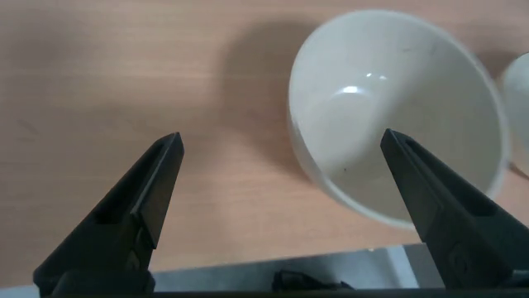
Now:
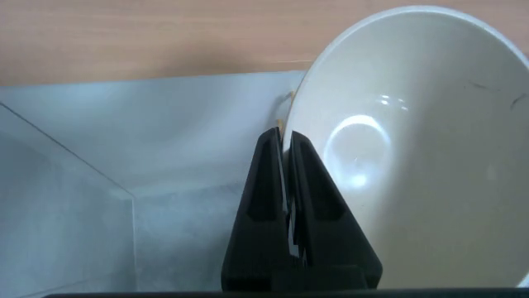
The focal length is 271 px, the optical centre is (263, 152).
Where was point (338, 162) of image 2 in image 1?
out of view
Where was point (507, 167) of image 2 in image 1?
out of view
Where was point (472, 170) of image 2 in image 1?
out of view
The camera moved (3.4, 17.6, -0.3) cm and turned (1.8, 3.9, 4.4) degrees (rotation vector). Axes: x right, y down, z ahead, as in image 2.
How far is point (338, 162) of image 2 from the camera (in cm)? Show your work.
Same point in image 1: out of view, so can't triangulate
Estimated depth ≈ 18.3 cm
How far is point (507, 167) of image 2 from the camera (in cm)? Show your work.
Same point in image 1: out of view, so can't triangulate
Estimated depth ≈ 15.6 cm
